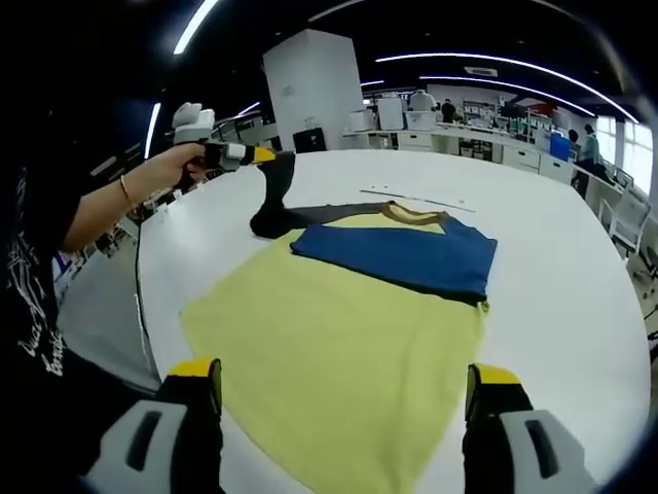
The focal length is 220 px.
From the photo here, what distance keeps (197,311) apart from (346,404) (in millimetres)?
255

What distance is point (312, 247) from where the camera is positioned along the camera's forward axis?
34.4 centimetres

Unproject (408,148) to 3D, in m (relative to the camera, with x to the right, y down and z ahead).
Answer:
(0.745, -1.238, 2.018)

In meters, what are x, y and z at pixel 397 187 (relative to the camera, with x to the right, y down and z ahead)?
(0.151, -0.198, 0.527)

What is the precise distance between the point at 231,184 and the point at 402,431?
1.227 meters

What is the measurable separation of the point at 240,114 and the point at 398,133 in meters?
4.919

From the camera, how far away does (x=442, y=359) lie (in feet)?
0.558

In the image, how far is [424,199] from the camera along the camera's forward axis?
44.9 centimetres

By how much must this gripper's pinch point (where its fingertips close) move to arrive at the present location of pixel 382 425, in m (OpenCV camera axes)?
(0.023, 0.072, 0.007)

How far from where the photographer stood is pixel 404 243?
1.032 ft

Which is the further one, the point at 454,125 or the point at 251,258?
the point at 454,125

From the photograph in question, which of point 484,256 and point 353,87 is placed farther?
point 353,87

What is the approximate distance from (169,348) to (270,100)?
364.8cm

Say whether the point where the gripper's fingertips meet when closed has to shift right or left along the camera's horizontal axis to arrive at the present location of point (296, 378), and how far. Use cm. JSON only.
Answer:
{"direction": "left", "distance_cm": 5.1}

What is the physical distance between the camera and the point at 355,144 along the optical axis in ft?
8.753

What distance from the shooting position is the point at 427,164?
705 mm

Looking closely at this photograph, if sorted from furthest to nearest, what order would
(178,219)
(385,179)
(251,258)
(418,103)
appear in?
1. (418,103)
2. (178,219)
3. (385,179)
4. (251,258)

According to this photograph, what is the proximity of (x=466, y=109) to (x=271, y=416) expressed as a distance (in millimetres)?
6583

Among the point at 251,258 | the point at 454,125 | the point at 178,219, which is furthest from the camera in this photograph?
the point at 454,125

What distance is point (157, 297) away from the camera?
1.039 ft

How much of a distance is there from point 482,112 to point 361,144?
4.167 metres

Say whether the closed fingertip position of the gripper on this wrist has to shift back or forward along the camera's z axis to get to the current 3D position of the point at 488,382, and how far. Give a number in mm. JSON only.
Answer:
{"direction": "back", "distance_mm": 58}

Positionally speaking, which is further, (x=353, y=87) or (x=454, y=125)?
(x=454, y=125)

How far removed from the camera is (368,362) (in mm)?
184

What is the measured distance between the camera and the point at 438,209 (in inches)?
15.75

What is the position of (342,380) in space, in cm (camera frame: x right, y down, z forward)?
(0.3, 10.4, 17.5)

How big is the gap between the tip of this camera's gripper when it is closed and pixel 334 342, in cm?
8.6
